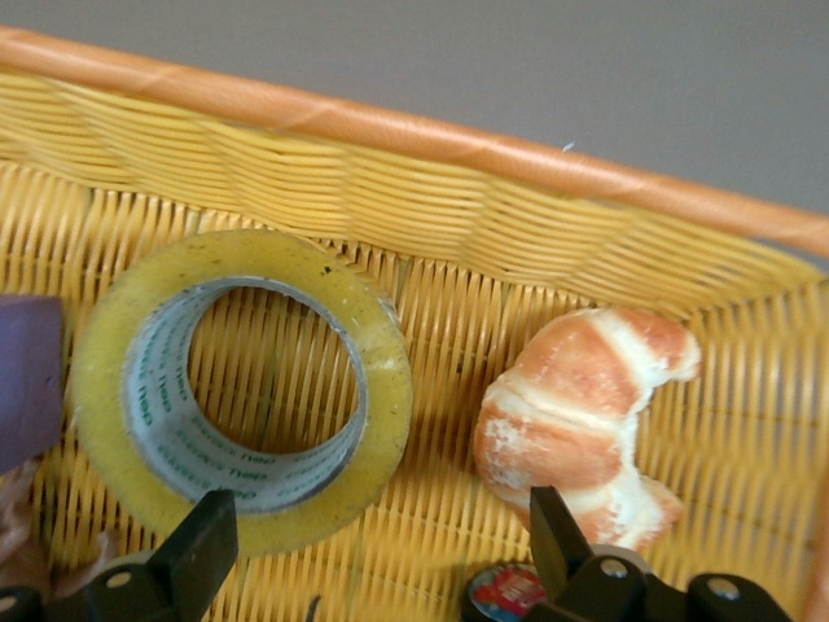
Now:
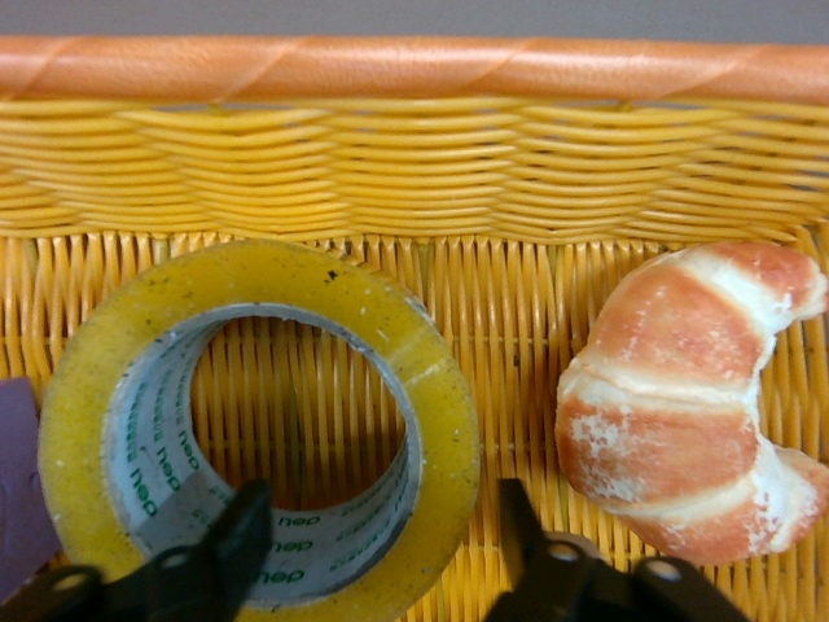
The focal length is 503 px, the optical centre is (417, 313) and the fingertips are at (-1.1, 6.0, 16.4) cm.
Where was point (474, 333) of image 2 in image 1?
[430, 339]
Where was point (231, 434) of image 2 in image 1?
[216, 380]
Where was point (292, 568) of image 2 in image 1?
[247, 489]
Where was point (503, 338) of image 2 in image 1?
[452, 348]
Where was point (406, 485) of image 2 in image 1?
[349, 441]
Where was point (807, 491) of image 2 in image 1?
[656, 513]
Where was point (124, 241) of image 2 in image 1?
[165, 205]
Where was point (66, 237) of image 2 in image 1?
[119, 192]
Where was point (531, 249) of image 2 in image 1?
[489, 282]
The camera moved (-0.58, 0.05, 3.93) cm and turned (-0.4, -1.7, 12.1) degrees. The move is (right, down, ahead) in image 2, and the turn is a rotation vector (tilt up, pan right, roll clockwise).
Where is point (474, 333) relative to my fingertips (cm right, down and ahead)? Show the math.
Match in image 1: (430, 339)
Lens distortion: small
Without the rotation = (430, 339) rotated by (0.4, 1.7, -12.1) degrees = (450, 331)
Shift in x = 450 − 474 = -24 px
Pixels from centre = 450 − 417 = 33 px
Depth = (focal length × move right − pixels from centre × move ahead) ÷ shift = (503 × (-0.58) − 33 × 3.93) ÷ (-24) = (-291.74 − 129.69) ÷ (-24) = -421.43 ÷ (-24) = 17.6 cm
Right of the camera = (x − centre x) × depth ÷ focal length = (474 − 417) × 17.6 ÷ 503 = 2.0 cm
Down from the camera = (y − centre y) × depth ÷ focal length = (333 − 313) × 17.6 ÷ 503 = 0.7 cm
From the fingertips = (right, down, depth) − fingertips = (2.0, 0.7, 17.6) − (-1.1, 6.0, 16.4) = (3.1, -5.3, 1.2) cm
Would the fingertips close on that exact spot? no
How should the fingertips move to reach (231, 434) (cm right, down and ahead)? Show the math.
Match in image 1: (216, 380)
Lens distortion: small
Without the rotation = (216, 380) rotated by (0.4, 1.7, -12.1) degrees = (251, 414)
Shift in x = 251 − 231 = 20 px
Pixels from centre = 251 − 417 = -166 px
Depth = (focal length × move right − pixels from centre × move ahead) ÷ shift = (503 × (-0.58) − (-166) × 3.93) ÷ 20 = (-291.74 − (-652.38)) ÷ 20 = 360.64 ÷ 20 = 18.0 cm
Right of the camera = (x − centre x) × depth ÷ focal length = (231 − 417) × 18.0 ÷ 503 = -6.7 cm
Down from the camera = (y − centre y) × depth ÷ focal length = (434 − 313) × 18.0 ÷ 503 = 4.3 cm
From the fingertips = (right, down, depth) − fingertips = (-6.7, 4.3, 18.0) − (-1.1, 6.0, 16.4) = (-5.6, -1.7, 1.6) cm
Would the fingertips close on that exact spot? no
